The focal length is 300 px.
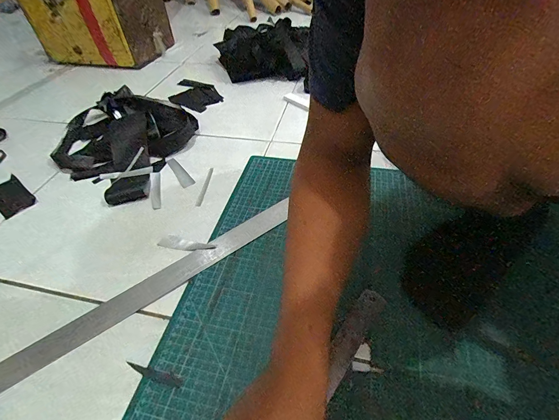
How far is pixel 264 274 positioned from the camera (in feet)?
1.349

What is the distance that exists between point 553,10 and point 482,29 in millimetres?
65

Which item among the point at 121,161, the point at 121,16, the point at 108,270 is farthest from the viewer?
the point at 121,16

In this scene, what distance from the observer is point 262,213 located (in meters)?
0.483

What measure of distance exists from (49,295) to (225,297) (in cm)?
24.1

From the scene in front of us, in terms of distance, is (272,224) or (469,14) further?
(272,224)

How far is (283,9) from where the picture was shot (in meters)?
1.346

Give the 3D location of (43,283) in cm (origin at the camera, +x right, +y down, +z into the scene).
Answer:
(-32.9, 10.2, 41.6)

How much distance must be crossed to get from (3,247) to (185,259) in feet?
0.946

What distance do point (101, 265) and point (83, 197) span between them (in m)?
0.174

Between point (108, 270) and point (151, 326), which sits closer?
point (151, 326)

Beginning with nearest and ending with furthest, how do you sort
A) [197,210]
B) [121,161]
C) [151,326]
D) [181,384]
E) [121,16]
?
[181,384]
[151,326]
[197,210]
[121,161]
[121,16]

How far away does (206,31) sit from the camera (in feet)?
3.968

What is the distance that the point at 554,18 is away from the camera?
12.58 inches

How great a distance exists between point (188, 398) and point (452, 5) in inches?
20.15

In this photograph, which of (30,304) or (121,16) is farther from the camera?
(121,16)

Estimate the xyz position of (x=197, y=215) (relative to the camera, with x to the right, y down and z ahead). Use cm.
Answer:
(-13.5, 0.9, 49.2)

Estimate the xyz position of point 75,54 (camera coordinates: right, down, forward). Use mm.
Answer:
(-659, -501, 965)

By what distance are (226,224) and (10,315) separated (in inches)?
11.78

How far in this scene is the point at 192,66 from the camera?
1.002m

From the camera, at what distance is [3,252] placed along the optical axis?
44.9 centimetres

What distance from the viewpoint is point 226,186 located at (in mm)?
538

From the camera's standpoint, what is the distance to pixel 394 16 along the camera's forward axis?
33.1cm
